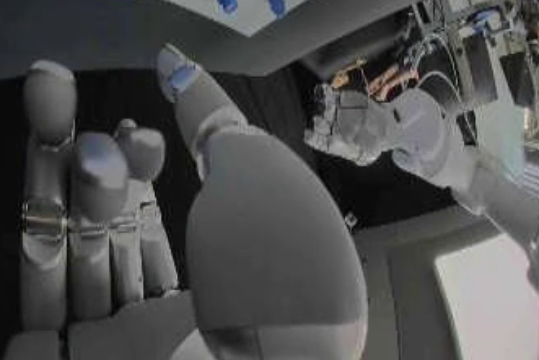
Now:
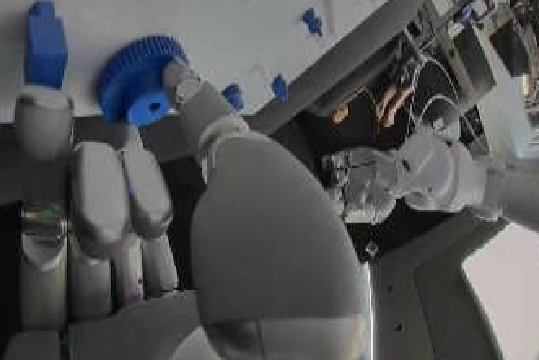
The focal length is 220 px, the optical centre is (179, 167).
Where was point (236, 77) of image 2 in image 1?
out of view
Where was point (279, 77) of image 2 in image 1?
out of view
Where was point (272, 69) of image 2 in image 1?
out of view
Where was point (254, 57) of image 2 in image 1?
out of view
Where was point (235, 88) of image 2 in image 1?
out of view
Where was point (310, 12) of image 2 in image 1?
out of view
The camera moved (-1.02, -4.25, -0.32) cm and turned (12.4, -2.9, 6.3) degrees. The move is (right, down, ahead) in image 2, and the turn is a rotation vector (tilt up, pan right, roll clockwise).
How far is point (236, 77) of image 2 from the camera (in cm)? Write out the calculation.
Same point in image 1: out of view, so can't triangulate
Estimated depth ≈ 21.1 cm
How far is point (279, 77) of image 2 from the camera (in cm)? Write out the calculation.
Same point in image 1: out of view, so can't triangulate
Estimated depth ≈ 25.9 cm
